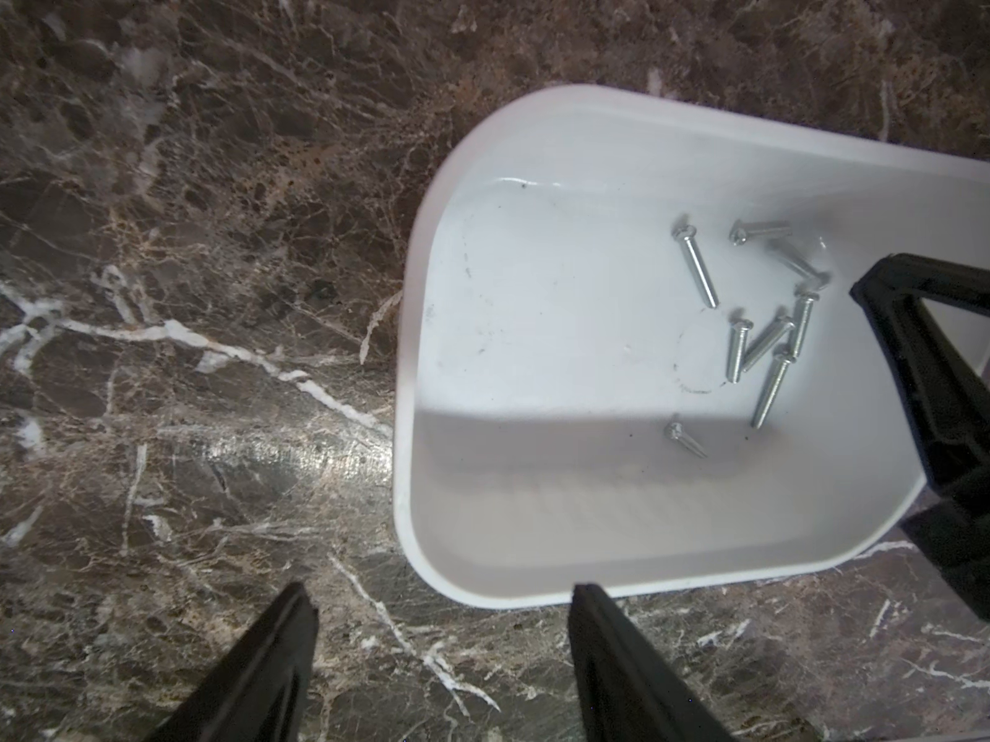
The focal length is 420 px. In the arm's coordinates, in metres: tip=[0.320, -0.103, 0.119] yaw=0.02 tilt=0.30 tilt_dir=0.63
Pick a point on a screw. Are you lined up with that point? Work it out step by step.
Screw: pixel (685, 235)
Where the gripper would land: (414, 508)
Offset right in the image ≈ 0.137 m
Offset up in the image ≈ 0.074 m
Image right, in the arm's axes = (cos(yaw), sin(yaw)) = (cos(0.02), sin(0.02)) = (1.000, 0.020)
Image up, in the arm's axes = (-sin(yaw), cos(yaw)) = (-0.020, 1.000)
Move = offset right × image right + offset up × image up = 0.137 × (1.000, 0.020) + 0.074 × (-0.020, 1.000) = (0.136, 0.077) m
Target = tip + move = (0.320, -0.103) + (0.136, 0.077) = (0.456, -0.026) m
Distance to move = √(0.136² + 0.077²) = 0.156 m
Lined up (within 0.02 m)? 0.156 ≥ 0.02, so no
